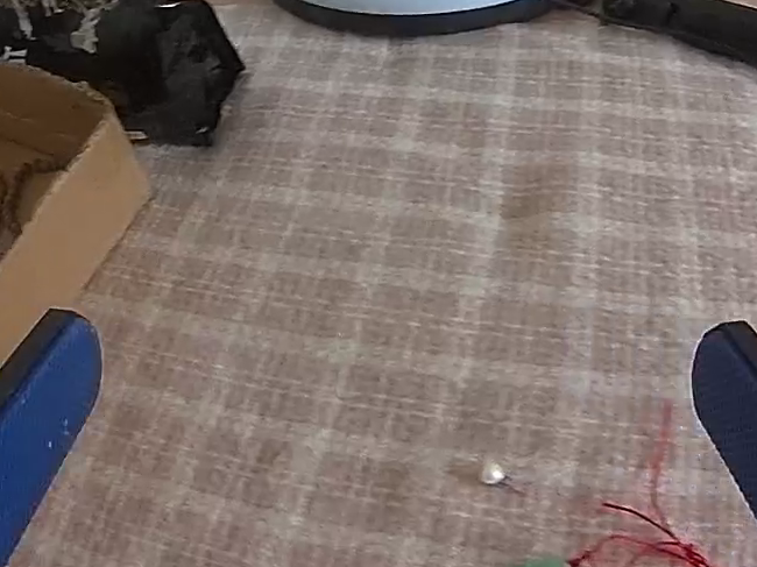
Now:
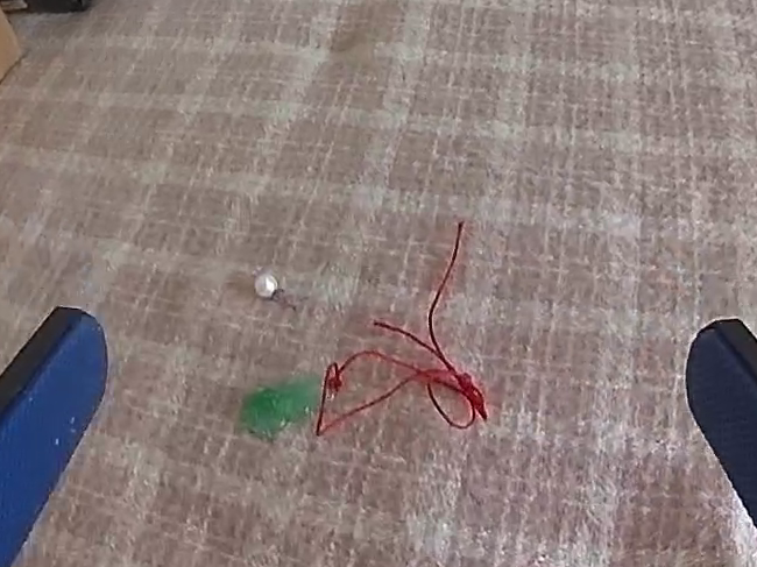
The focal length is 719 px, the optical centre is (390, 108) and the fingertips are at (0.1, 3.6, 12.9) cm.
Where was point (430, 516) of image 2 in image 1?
out of view
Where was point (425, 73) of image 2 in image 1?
[605, 247]
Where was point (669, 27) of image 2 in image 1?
out of view
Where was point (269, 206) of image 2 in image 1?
[478, 391]
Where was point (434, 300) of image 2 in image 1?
[651, 478]
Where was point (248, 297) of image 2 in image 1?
[472, 484]
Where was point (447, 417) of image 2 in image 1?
out of view
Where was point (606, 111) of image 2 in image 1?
out of view
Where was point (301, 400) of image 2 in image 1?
out of view
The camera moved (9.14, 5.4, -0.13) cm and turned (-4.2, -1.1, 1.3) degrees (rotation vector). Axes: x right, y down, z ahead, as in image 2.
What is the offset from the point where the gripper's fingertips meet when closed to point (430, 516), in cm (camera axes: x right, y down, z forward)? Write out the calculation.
Same point in image 1: out of view, so can't triangulate
Estimated depth ≈ 19.4 cm
Right of the camera ≈ 1.2 cm
Down from the camera ≈ 12.4 cm
From the fingertips = (right, down, depth) − fingertips = (1.2, 12.4, 19.4) − (0.1, 3.6, 12.9) = (1.1, 8.8, 6.5) cm
If I closed now, would that point be between the fingertips? no
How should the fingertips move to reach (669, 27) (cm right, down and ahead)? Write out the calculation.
Same point in image 1: out of view, so can't triangulate
Estimated depth ≈ 32.2 cm
Right of the camera ≈ 13.3 cm
Down from the camera ≈ -3.9 cm
From the fingertips = (right, down, depth) − fingertips = (13.3, -3.9, 32.2) − (0.1, 3.6, 12.9) = (13.2, -7.5, 19.3) cm
If I closed now, would that point be between the fingertips? no
